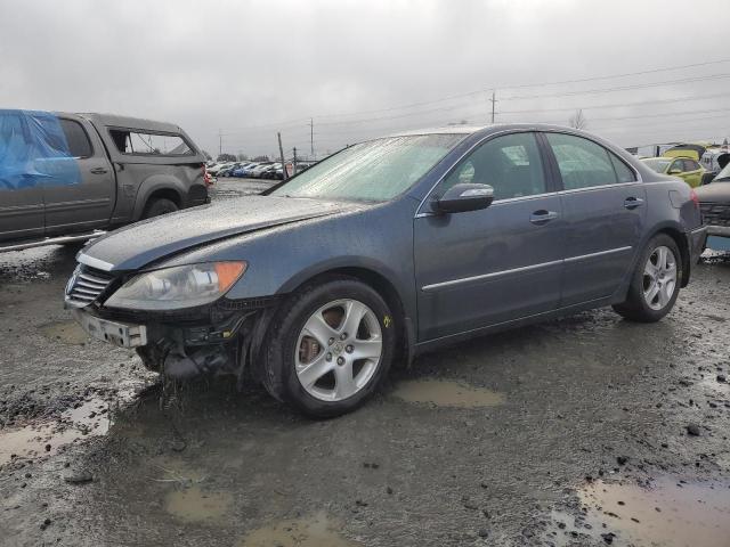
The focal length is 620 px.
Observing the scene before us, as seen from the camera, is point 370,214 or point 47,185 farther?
point 47,185

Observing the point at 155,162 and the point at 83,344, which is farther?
the point at 155,162

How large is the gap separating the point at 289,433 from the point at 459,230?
148 centimetres

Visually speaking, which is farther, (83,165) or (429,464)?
(83,165)

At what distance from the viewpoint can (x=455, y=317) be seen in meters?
3.64

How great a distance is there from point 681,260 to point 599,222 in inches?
47.8

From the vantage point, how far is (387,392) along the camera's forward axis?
3609mm

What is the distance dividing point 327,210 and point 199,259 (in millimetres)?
812

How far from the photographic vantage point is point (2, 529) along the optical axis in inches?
92.1

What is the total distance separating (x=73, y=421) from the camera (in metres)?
3.30

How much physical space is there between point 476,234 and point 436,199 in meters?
0.34

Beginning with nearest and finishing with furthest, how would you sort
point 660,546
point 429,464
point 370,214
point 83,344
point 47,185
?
point 660,546
point 429,464
point 370,214
point 83,344
point 47,185

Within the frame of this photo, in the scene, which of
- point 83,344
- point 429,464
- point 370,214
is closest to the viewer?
point 429,464

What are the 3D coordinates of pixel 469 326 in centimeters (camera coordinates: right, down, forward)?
(63, 32, 374)

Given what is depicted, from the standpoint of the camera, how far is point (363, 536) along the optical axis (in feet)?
7.54

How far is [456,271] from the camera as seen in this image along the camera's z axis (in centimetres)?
358

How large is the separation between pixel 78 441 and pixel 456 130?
287 cm

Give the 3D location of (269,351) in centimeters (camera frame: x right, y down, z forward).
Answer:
(-46, 38, 301)

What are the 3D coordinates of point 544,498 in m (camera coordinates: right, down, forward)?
(0.73, 0.92, 2.54)

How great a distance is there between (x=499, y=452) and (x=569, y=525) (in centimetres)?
58

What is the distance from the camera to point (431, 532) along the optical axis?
232 centimetres

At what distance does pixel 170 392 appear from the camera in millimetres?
3500

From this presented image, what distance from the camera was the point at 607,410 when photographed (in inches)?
132
